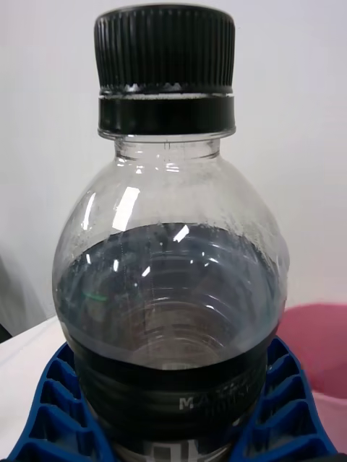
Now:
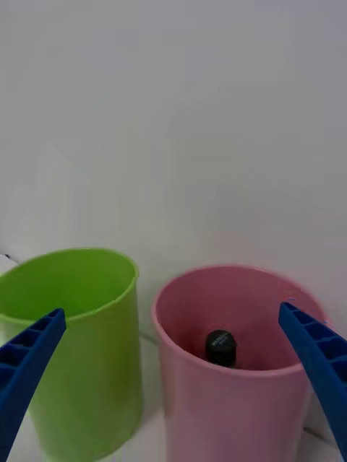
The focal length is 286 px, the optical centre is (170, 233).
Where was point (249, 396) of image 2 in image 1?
out of view
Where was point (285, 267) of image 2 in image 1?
out of view
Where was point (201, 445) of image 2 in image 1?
out of view
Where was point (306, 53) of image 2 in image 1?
out of view
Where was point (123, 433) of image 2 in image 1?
out of view
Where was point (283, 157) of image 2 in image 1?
out of view
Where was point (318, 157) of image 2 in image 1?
out of view
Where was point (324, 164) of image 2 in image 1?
out of view
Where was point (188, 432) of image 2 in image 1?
out of view
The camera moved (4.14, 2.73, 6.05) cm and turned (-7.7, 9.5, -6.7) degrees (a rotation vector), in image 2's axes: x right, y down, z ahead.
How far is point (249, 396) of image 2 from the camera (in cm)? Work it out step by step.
Match in image 1: out of view, so can't triangulate
Depth by eye: about 21.1 cm
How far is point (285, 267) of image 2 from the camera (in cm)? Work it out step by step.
Match in image 1: out of view, so can't triangulate
Depth by eye: about 33.2 cm
